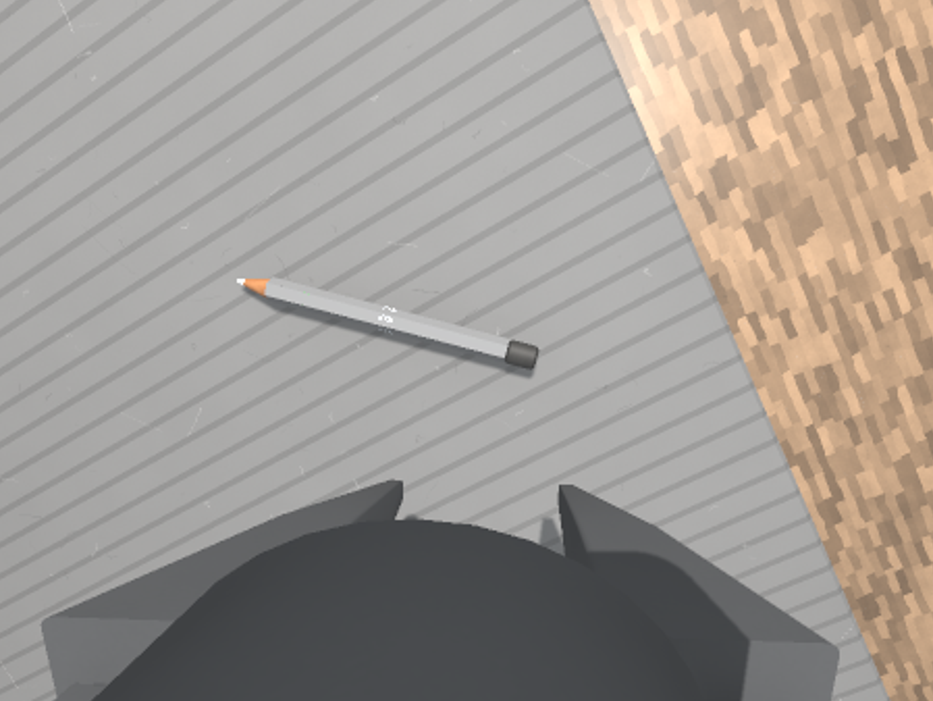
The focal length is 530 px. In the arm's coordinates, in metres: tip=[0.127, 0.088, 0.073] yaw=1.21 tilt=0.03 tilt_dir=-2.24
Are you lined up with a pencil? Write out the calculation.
Pencil: pixel (395, 321)
Where the gripper would land: (490, 455)
Error right in the picture: about -0.033 m
Error up in the picture: about 0.050 m
Picture right, in the arm's axes = (cos(yaw), sin(yaw)) = (cos(1.21), sin(1.21)) = (0.353, 0.936)
Picture up, in the arm's axes = (-sin(yaw), cos(yaw)) = (-0.936, 0.353)
Move = error right * picture right + error up * picture up = -0.033 * (0.353, 0.936) + 0.050 * (-0.936, 0.353) = (-0.058, -0.013) m
Target = tip + move = (0.127, 0.088) + (-0.058, -0.013) = (0.069, 0.075) m
Distance to move = sqrt((-0.058)^2 + (-0.013)^2) = 0.059 m
Lined up (within 0.02 m)? 0.059 >= 0.02, so no
